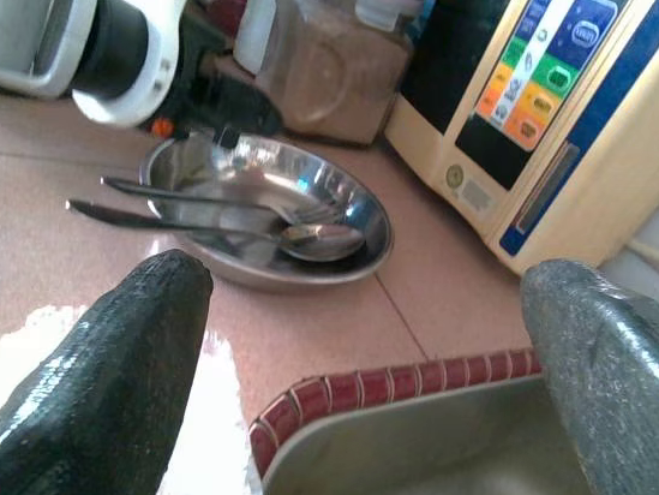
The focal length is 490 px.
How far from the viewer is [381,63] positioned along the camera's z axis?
419mm

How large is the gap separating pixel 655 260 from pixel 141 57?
440 mm

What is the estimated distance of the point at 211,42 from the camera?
0.248 metres

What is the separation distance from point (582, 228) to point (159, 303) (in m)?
0.327

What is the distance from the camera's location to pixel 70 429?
0.182 ft

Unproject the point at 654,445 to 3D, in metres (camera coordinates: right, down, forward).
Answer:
(0.042, 0.025, 0.059)

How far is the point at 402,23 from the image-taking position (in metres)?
0.411

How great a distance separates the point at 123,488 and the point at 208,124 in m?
0.240

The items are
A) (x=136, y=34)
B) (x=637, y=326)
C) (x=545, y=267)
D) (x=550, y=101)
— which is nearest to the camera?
(x=637, y=326)

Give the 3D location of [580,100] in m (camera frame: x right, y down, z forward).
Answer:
(0.166, -0.098, 0.310)

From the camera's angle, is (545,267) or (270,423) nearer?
(545,267)

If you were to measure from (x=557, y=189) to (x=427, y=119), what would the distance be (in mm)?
159

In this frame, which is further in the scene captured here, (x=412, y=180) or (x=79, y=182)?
(x=412, y=180)

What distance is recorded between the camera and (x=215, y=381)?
0.178 meters

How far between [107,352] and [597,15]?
0.351 m

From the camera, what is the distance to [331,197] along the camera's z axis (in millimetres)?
372

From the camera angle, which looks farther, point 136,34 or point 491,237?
point 491,237

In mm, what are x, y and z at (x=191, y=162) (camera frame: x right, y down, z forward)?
(-97, -60, 338)

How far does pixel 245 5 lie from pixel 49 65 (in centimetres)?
43.5

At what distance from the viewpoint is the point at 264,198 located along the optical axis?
358 mm

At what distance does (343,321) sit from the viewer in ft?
0.961

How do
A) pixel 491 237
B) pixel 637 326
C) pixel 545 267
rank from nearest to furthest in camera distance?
pixel 637 326
pixel 545 267
pixel 491 237

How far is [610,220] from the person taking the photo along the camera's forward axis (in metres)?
0.332
